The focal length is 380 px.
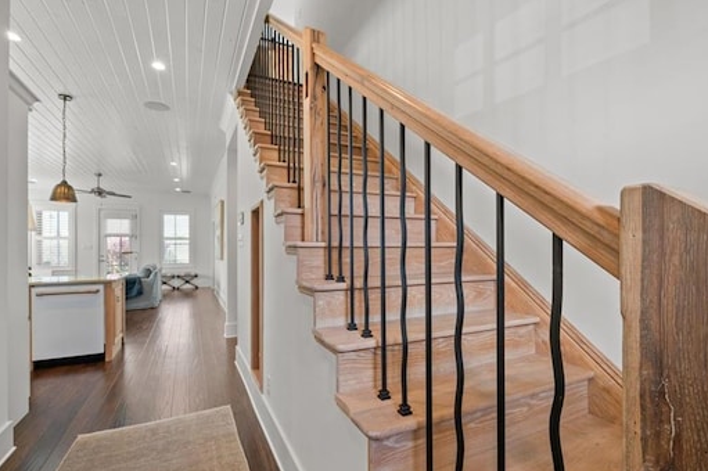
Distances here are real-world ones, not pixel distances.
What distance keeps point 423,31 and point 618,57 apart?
1.44 metres

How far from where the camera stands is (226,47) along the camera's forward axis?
2.96 meters

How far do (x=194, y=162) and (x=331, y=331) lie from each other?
6443mm

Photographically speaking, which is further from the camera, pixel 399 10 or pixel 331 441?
pixel 399 10

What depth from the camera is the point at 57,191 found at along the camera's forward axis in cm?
543

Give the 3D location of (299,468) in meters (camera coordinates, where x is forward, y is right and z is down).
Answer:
(1.71, -0.24, 1.07)

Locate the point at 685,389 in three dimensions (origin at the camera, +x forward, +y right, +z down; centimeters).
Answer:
(45, 41, 19)

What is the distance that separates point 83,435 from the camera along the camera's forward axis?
7.88ft

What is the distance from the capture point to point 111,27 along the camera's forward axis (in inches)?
107

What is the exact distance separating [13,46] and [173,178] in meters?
5.64

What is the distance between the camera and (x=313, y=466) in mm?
1556

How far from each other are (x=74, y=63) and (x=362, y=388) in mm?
3626

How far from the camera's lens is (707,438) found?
43 centimetres

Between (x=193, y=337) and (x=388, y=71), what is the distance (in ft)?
13.2

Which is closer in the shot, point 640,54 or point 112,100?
point 640,54

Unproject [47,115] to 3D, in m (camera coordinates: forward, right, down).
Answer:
(4.69, -3.59, -1.40)

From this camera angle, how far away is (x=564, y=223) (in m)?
0.61

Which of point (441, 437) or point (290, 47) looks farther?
point (290, 47)

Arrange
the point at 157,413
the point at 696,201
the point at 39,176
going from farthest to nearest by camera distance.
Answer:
the point at 39,176, the point at 157,413, the point at 696,201

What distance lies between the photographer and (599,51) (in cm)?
149

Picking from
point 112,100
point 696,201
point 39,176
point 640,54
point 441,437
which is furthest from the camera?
point 39,176

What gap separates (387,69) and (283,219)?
1769 mm

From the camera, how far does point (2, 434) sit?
6.87ft
